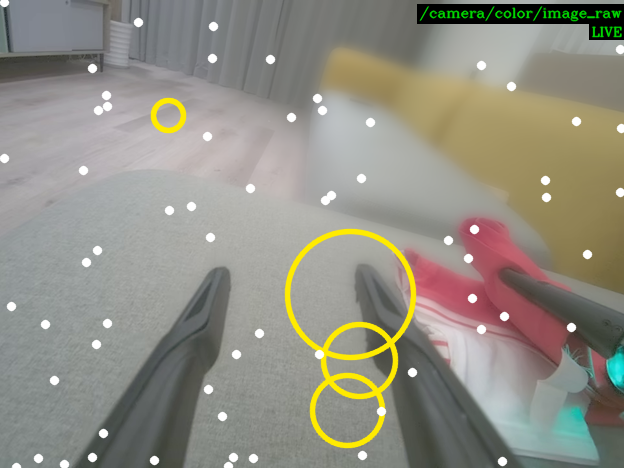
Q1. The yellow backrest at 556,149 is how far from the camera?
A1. 94.7 centimetres

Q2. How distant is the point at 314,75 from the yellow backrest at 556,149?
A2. 306.1 centimetres

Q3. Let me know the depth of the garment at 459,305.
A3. 29.0 centimetres

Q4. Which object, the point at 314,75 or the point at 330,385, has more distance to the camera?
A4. the point at 314,75

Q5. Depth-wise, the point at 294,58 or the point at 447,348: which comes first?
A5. the point at 447,348

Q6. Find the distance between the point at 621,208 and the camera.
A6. 72.0 centimetres

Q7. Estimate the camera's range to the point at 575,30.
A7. 159.5 centimetres

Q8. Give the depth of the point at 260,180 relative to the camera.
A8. 151.4 centimetres

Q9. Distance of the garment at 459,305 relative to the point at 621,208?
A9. 70.9 centimetres

